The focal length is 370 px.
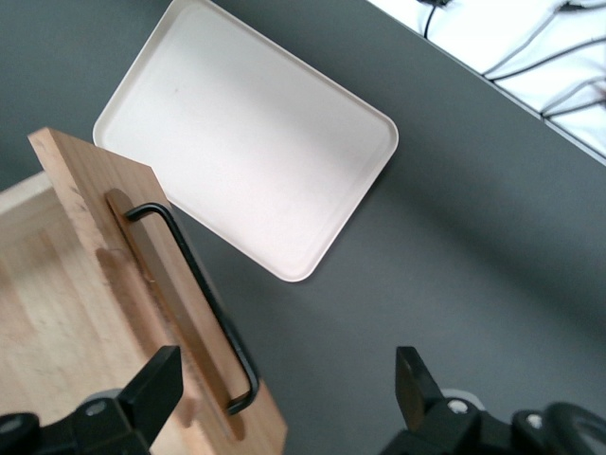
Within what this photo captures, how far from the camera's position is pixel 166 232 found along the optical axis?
0.987 feet

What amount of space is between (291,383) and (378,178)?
0.322 meters

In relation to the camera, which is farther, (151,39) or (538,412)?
(151,39)

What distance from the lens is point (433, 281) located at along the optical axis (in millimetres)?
516

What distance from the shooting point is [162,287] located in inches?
10.16

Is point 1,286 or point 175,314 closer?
point 175,314

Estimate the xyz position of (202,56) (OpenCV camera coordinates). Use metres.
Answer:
(-0.153, -0.250, 0.528)

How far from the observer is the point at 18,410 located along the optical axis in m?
0.335

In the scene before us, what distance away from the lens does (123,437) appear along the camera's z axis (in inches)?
3.10

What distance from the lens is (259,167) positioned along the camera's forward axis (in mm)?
526

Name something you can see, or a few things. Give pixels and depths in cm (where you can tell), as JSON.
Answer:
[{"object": "thin black wire handle", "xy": [206, 291]}, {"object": "cream rectangular tray", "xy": [251, 143], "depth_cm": 52.6}]

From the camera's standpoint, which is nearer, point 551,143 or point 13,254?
point 13,254

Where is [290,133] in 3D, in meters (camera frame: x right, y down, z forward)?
(-0.025, -0.136, 0.523)

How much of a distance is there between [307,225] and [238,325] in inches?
7.04

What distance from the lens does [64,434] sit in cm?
9.3

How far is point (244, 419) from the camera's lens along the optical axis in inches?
11.33

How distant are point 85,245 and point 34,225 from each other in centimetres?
12.3

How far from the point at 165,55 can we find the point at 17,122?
24.9 centimetres
